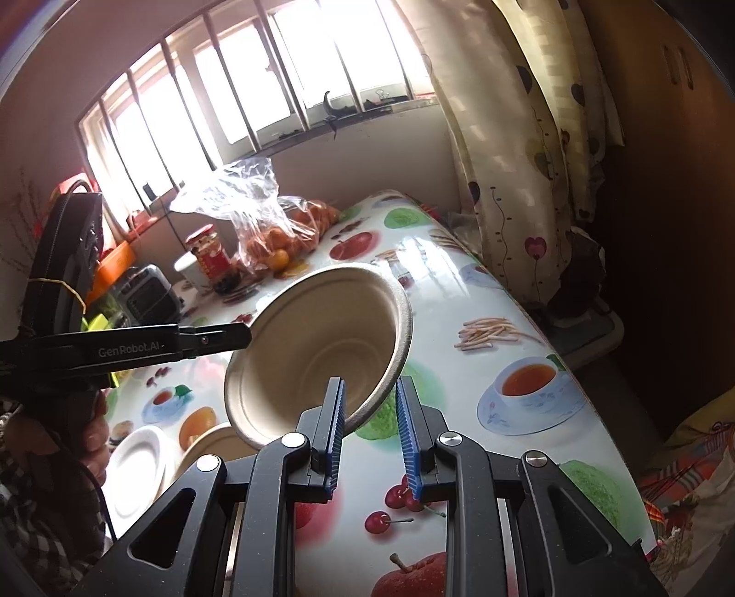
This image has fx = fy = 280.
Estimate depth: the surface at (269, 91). 57.8 centimeters
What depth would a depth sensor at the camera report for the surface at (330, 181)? 66.1 centimeters
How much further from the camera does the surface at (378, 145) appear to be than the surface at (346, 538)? 46.8 centimeters
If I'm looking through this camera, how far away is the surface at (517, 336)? 23.2 centimeters
